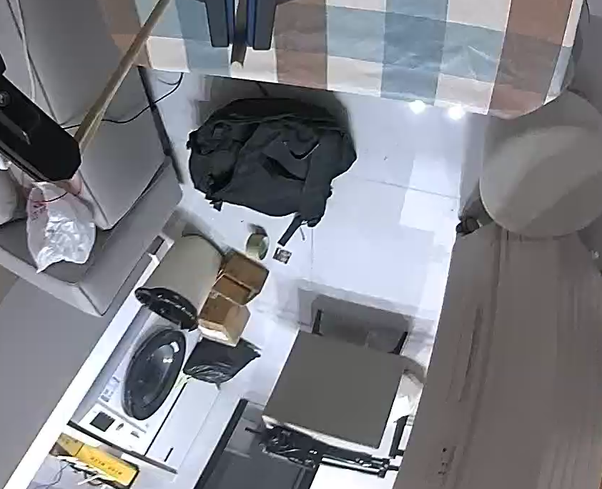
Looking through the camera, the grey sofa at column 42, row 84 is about 67.8 centimeters away.
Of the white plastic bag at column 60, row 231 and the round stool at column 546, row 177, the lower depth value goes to the round stool.
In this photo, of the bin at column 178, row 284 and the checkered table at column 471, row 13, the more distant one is the bin.
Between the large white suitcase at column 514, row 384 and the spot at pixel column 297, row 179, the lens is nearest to the large white suitcase at column 514, row 384.
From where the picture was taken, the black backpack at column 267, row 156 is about 101.2 centimeters away.
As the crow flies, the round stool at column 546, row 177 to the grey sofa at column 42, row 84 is 92.9 centimeters.
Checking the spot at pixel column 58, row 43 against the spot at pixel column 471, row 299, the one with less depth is the spot at pixel column 58, row 43.
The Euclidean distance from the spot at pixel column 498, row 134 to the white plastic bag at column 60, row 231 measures 93.4 centimeters.
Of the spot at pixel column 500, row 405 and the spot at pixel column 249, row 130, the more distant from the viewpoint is the spot at pixel column 249, row 130.
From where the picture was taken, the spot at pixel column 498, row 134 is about 69.7 centimeters away.
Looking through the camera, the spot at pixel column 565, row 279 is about 76.5 centimeters away.
